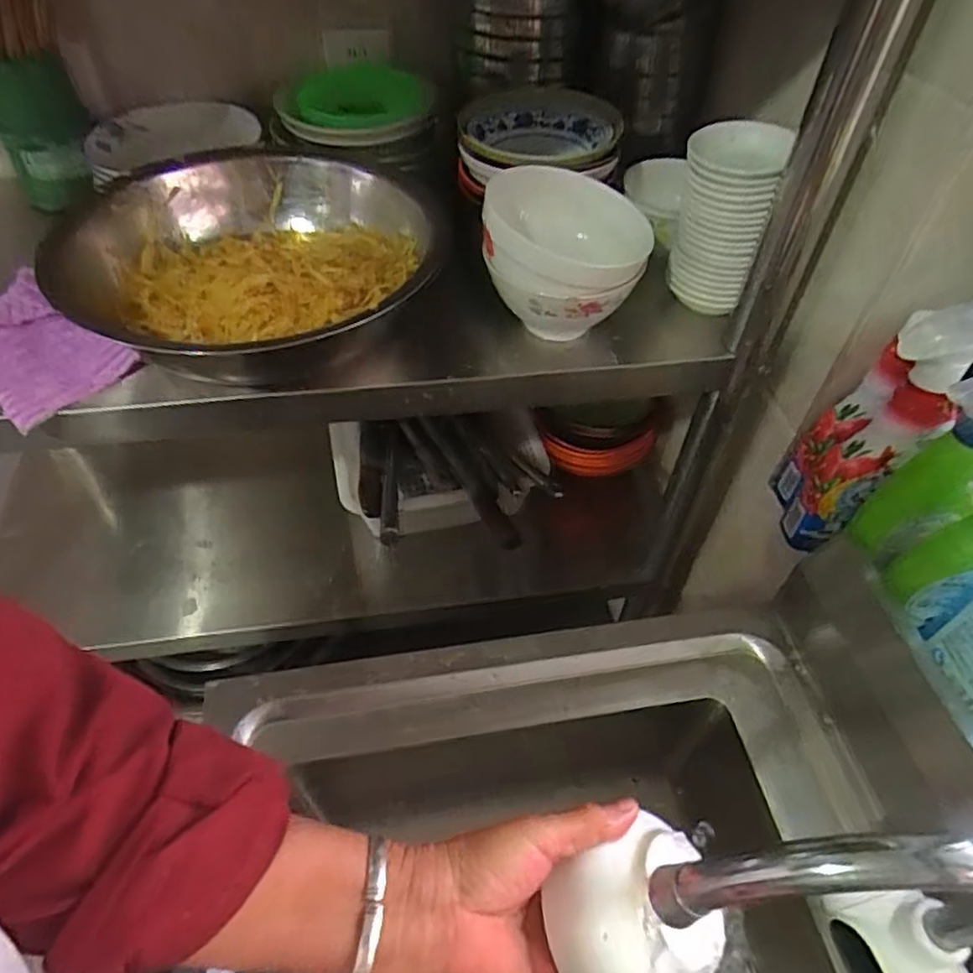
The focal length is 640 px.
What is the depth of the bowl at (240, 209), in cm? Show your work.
Edges: (34, 266), (440, 266)
Actual span ≈ 37.6 cm
Span in the image = 440 − 34 = 406 px
Depth = focal length × actual span / span in the image = 640 × 37.6 / 406 = 59.3 cm
